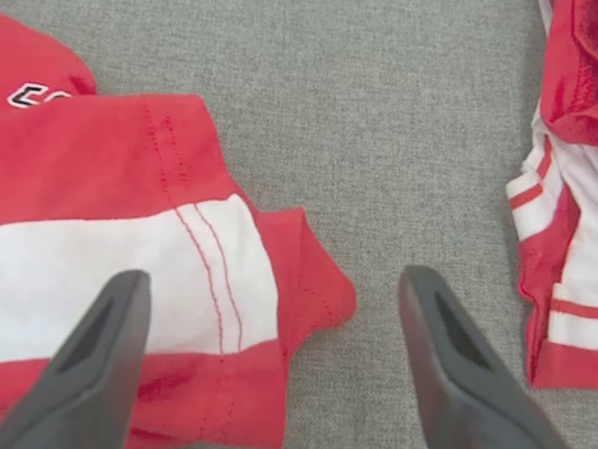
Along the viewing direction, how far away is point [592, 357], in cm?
18.0 centimeters.
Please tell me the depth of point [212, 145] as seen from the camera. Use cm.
18.1 centimeters.
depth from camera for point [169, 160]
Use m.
0.173 meters.
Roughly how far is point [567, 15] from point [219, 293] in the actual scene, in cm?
16.3 centimeters.
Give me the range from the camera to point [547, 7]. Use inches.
10.2 inches.
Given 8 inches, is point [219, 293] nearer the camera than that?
Yes.
